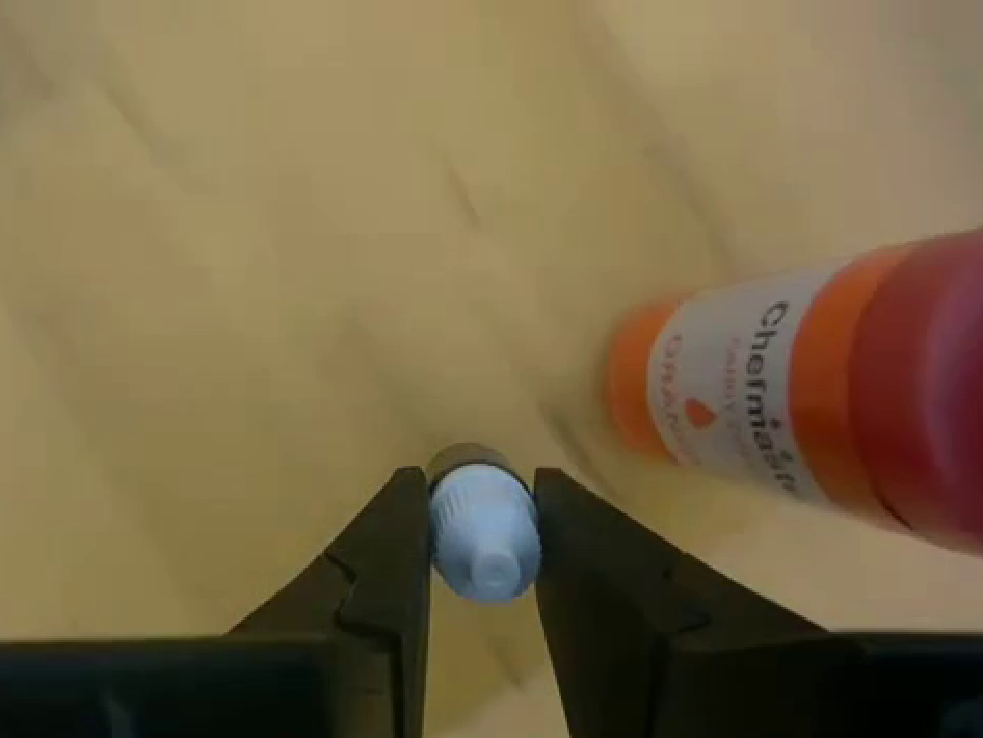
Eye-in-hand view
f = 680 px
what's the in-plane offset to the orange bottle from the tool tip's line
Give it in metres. 0.036 m to the right, then 0.031 m up
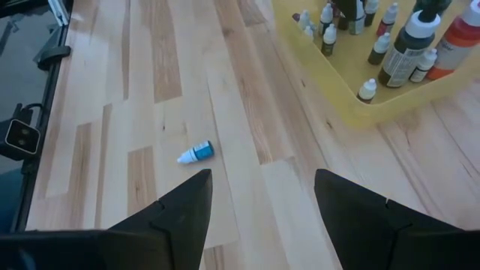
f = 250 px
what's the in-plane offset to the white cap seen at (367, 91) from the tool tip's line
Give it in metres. 0.140 m to the right, then 0.004 m up
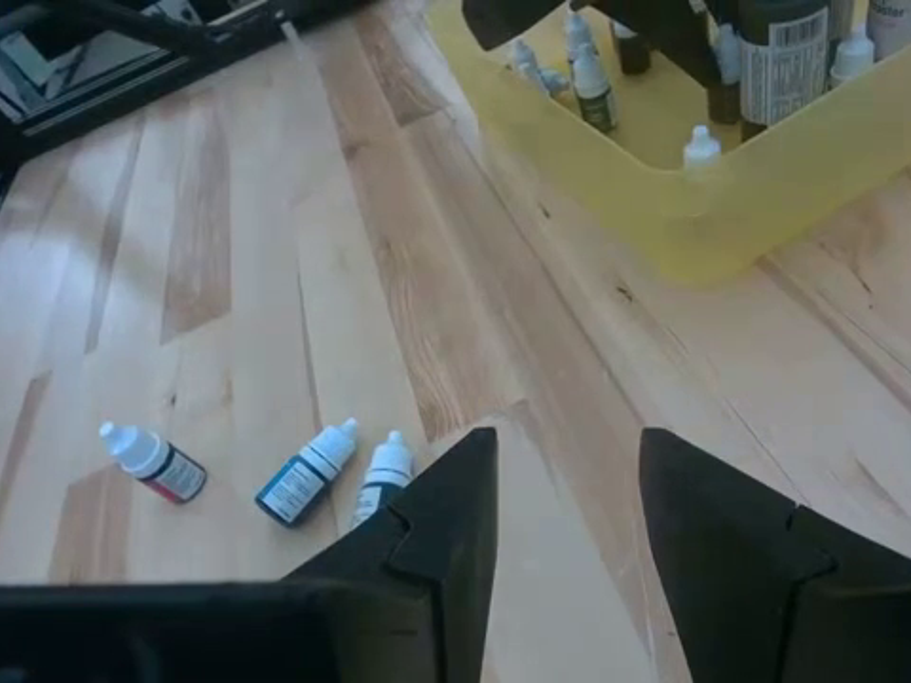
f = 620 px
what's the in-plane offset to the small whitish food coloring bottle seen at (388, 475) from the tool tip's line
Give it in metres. 0.056 m to the left, then 0.069 m down
